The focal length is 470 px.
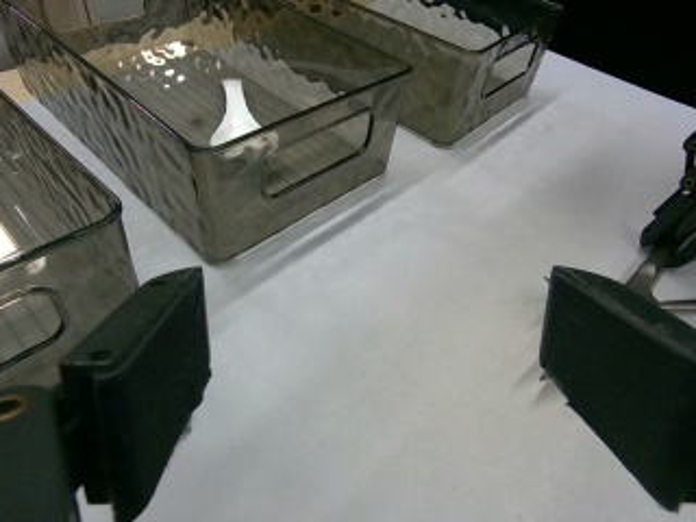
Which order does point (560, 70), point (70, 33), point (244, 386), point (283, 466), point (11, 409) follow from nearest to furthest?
1. point (11, 409)
2. point (283, 466)
3. point (244, 386)
4. point (70, 33)
5. point (560, 70)

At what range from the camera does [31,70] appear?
0.33m

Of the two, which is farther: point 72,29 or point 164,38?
point 164,38

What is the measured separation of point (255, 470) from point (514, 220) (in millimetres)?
227

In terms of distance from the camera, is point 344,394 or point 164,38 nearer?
point 344,394

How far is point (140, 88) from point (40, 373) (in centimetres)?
26.9

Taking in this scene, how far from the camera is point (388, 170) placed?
0.34 m

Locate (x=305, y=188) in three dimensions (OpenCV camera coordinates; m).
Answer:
(-0.025, -0.042, 0.273)

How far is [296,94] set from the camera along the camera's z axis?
0.37 m

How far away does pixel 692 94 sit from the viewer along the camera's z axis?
0.65m

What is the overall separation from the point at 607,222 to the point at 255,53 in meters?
0.30

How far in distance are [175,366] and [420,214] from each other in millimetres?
250

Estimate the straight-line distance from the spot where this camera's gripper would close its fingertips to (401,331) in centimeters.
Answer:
13.7

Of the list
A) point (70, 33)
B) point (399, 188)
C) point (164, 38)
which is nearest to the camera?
point (399, 188)

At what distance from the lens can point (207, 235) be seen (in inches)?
9.61

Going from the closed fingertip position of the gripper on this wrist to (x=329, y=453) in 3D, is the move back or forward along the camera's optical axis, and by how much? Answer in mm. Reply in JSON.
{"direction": "forward", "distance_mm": 84}

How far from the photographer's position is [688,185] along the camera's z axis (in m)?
0.29

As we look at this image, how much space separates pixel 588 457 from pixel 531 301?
8.8 cm

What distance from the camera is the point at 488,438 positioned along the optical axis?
211 millimetres

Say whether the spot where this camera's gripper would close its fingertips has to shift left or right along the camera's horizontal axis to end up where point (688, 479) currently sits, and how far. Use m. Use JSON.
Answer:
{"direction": "right", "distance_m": 0.041}

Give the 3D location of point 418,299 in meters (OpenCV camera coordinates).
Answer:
(0.039, 0.021, 0.262)

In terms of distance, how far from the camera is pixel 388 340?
0.791 feet

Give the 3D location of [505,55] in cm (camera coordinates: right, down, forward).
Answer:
(11.7, -15.3, 35.2)

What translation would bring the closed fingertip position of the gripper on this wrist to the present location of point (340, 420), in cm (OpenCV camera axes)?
(-1.1, 6.3, 9.5)

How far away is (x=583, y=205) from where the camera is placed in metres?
0.34

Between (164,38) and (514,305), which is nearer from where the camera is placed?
(514,305)

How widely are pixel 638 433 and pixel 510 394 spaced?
0.16 m
